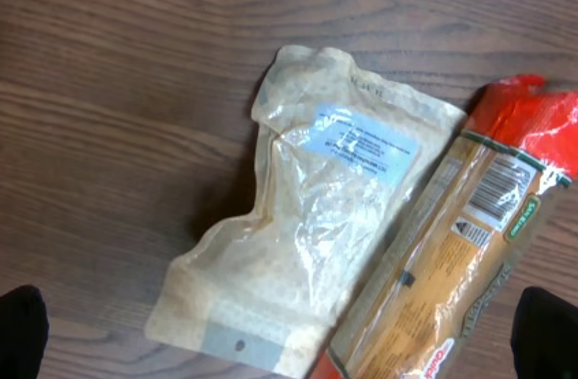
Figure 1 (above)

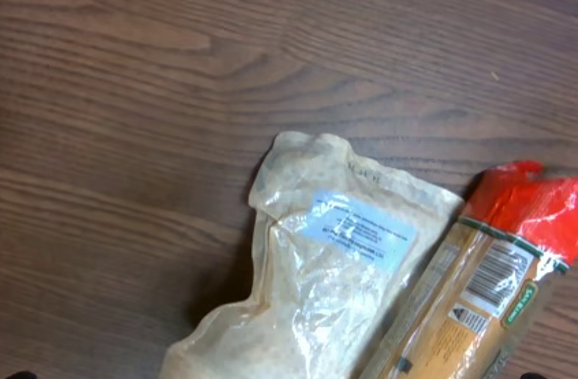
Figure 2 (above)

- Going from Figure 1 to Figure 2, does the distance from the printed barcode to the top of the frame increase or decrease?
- Increase
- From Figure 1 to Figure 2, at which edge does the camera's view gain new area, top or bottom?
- Top
